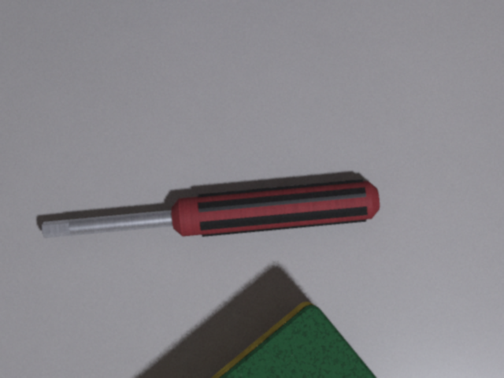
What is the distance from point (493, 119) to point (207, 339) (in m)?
0.134

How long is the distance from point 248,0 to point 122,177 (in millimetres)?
82

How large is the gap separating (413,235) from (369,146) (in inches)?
1.44

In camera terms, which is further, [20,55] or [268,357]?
[20,55]

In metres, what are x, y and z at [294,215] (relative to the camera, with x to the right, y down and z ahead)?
(0.015, 0.009, 0.350)

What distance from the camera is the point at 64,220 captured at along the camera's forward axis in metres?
0.356

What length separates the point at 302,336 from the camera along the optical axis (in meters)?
0.323

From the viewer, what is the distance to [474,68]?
1.210 ft

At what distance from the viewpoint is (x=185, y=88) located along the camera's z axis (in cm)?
36.8

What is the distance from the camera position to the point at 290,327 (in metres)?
0.323

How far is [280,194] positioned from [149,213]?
48mm

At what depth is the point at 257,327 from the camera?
361mm

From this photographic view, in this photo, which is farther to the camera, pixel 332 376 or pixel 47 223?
pixel 47 223

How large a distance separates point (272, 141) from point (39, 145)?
8.7 cm

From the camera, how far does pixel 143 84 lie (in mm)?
369

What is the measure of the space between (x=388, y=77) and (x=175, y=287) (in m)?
0.111

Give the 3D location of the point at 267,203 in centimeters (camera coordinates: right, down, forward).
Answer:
(0.5, 0.5, 35.0)

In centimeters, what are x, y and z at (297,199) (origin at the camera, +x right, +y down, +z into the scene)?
(1.6, 0.4, 35.0)

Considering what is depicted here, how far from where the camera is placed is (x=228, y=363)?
35.6cm

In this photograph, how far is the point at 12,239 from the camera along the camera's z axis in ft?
1.194

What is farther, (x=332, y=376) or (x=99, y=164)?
(x=99, y=164)
